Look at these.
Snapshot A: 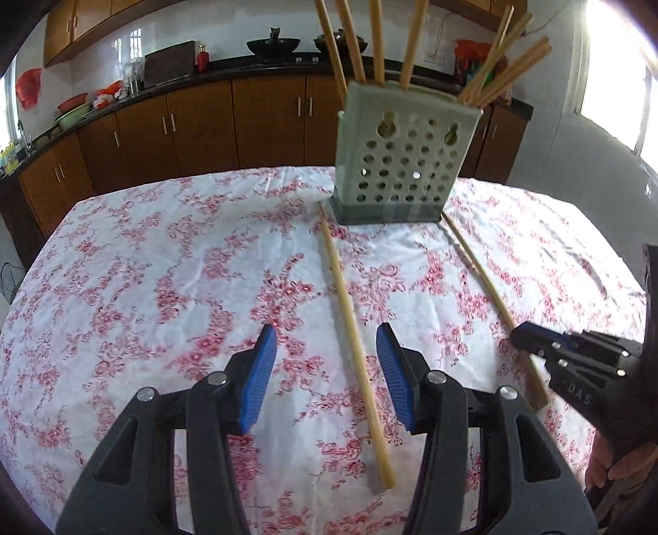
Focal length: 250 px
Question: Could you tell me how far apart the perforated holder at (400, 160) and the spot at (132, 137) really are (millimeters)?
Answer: 1585 mm.

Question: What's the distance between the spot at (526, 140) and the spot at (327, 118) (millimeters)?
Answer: 1449 mm.

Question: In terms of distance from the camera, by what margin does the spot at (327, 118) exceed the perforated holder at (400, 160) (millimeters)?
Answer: 956 mm.

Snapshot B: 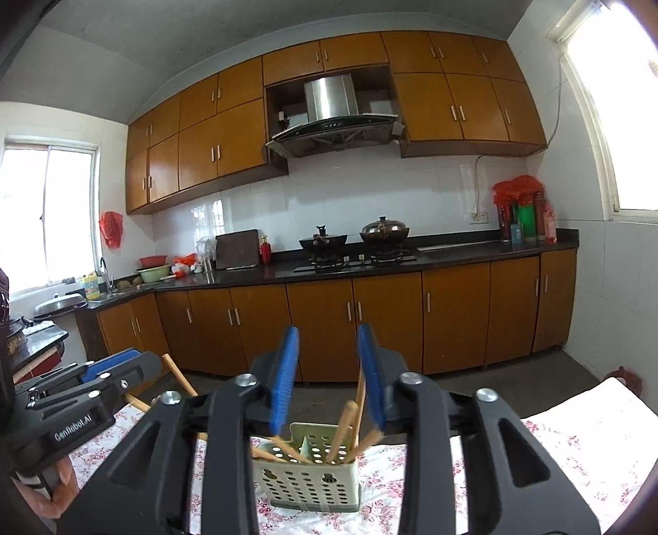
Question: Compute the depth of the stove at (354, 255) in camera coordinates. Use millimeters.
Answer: 1604 mm.

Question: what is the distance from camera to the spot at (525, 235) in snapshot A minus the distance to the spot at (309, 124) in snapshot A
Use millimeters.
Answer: -899 mm.

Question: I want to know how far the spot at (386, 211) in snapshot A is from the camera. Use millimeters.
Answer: 257 mm.

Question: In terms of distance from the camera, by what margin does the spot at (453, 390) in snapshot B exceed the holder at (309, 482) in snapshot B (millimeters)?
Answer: 1030 mm.

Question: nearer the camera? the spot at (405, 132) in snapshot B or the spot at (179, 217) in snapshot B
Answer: The spot at (405, 132) in snapshot B.

